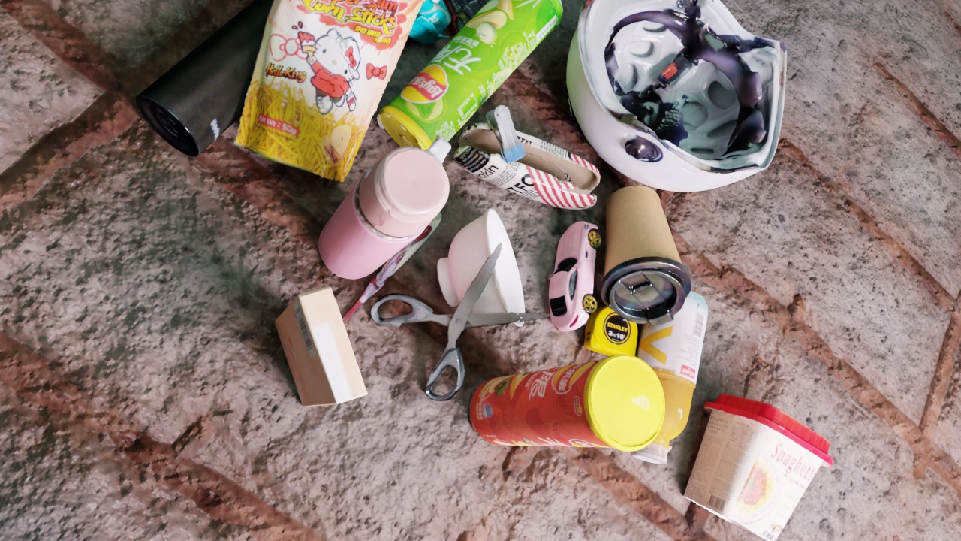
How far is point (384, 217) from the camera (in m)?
0.554
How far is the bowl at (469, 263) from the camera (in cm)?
67.7
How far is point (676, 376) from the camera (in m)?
0.713
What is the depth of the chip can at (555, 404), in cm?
60.4
